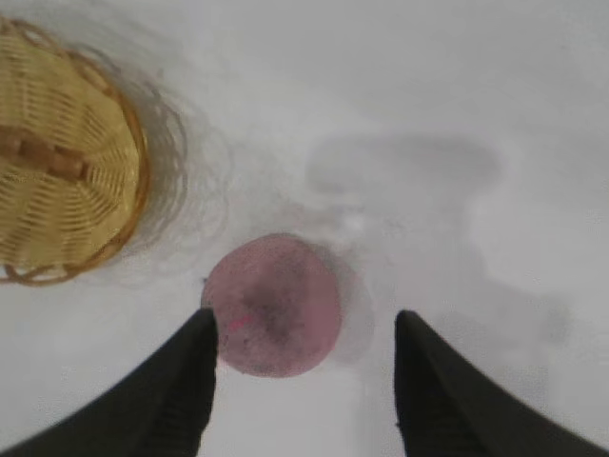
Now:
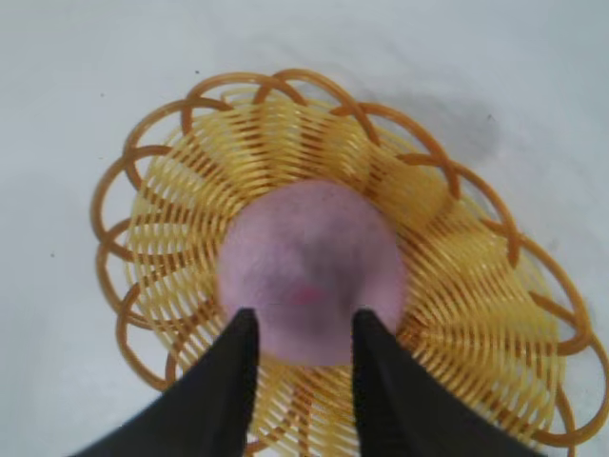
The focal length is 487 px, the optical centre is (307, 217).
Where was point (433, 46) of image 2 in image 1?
out of view
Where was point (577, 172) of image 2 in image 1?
[204, 21]
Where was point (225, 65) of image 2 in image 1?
out of view
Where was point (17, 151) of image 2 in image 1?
out of view
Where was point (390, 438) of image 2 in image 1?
on the gripper
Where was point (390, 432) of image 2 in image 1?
on the gripper
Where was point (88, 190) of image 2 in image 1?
out of view
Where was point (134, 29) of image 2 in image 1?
out of view
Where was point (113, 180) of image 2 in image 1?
out of view
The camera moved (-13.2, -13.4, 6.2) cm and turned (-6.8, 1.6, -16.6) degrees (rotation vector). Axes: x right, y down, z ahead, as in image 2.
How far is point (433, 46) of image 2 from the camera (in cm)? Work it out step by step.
Same point in image 1: out of view, so can't triangulate
Depth: about 20.0 cm
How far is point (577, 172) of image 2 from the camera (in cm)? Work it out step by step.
Same point in image 1: (204, 21)
Lens distortion: small
Corrected for the turn = (204, 21) rotated by (6.8, -1.6, 16.6) degrees = (256, -76)
Parallax in x = 256 - 577 = -321 px
Pixels from centre = 256 - 307 = -51 px
Depth = (focal length * move right - pixels from centre * move ahead) / parallax = (487 * (-13.2) - (-51) * 6.2) / (-321) = (-6428.4 - (-316.2)) / (-321) = -6112.2 / (-321) = 19.0 cm
